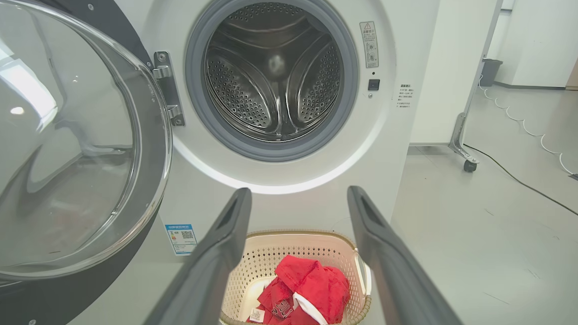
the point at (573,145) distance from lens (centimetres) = 125.1
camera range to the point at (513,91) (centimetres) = 223.8
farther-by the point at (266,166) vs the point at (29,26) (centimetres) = 32.6
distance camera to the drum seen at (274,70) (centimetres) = 52.0
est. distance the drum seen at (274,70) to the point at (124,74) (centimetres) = 29.0
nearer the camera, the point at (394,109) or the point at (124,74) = point at (124,74)
